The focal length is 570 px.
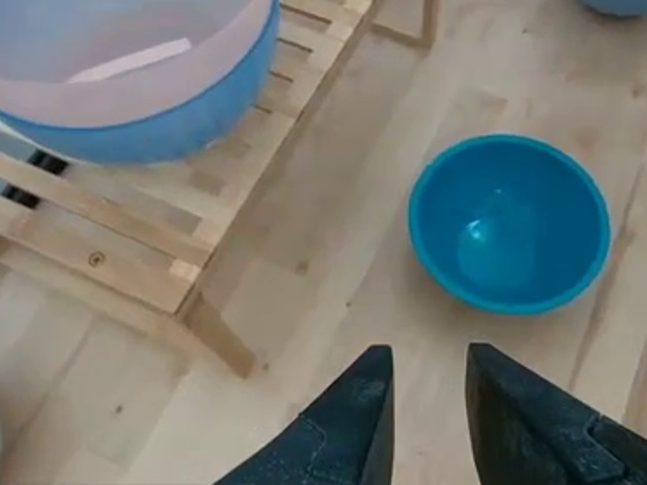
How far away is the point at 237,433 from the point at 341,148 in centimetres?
27.1

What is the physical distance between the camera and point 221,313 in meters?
0.478

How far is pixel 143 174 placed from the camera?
13.40 inches

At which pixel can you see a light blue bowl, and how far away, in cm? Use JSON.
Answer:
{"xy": [155, 124], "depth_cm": 28.3}

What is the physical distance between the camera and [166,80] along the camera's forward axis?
0.866 ft

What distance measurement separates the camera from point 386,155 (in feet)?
1.743

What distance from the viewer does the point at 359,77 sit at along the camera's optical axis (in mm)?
574

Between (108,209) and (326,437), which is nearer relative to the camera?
(326,437)

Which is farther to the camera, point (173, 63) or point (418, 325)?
point (418, 325)

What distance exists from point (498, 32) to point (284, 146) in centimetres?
35.2

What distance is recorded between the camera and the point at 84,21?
1.140 ft

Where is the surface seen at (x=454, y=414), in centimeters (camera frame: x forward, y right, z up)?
(42.2, 10.2, -13.4)

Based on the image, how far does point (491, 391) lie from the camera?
0.084 meters

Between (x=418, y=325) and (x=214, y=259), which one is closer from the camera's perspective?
(x=214, y=259)

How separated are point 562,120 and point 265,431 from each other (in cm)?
39.4

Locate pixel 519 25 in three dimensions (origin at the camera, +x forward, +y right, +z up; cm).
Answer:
(58.8, 20.7, 22.9)

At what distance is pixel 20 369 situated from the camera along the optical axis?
0.475 m

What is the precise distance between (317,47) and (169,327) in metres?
0.252
